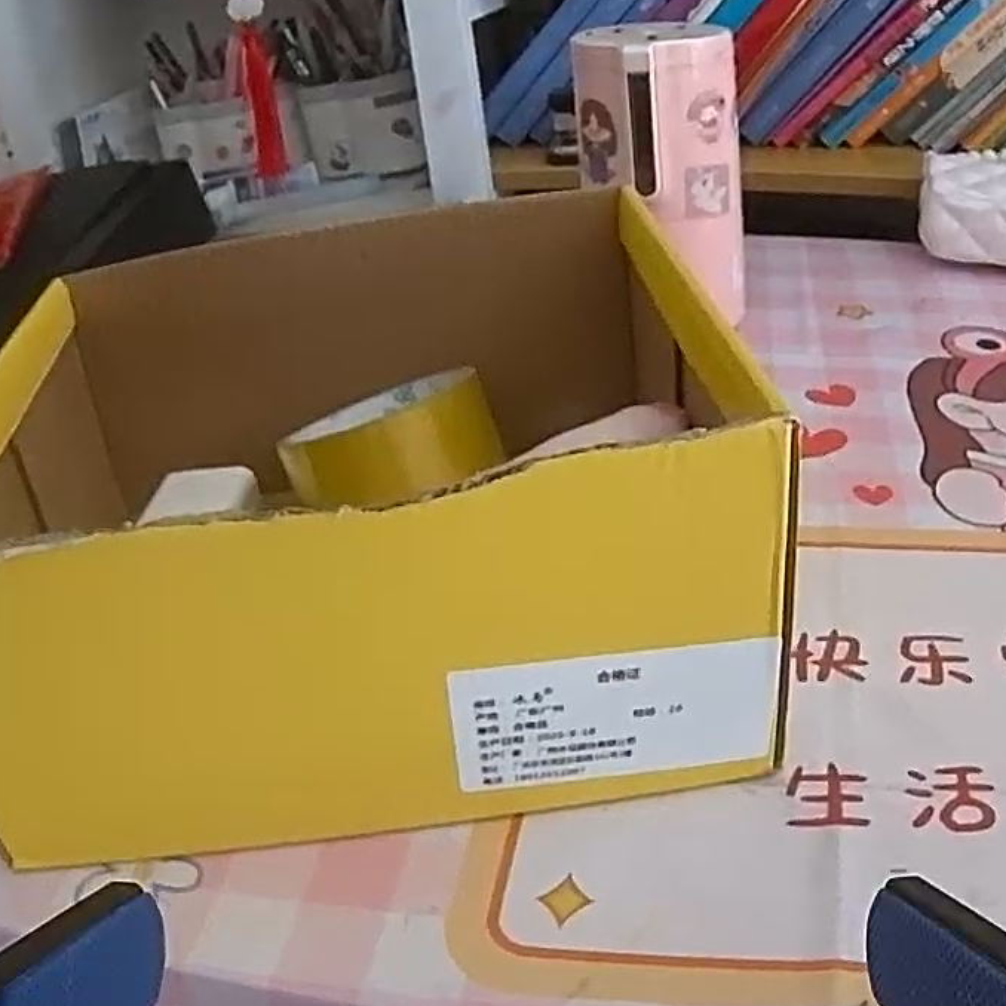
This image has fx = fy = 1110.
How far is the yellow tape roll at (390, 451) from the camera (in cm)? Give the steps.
Physical size ≈ 7.7 cm
Edge pixels: (289, 484), (491, 414)
Size in pixels = sqrt((491 - 289)^2 + (484 - 414)^2) = 214 px
Depth = focal length * physical size / size in pixels = 1110 * 7.7 / 214 = 39.9 cm
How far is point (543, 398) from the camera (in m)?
0.462
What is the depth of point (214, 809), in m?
0.302
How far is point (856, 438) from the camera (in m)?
0.472
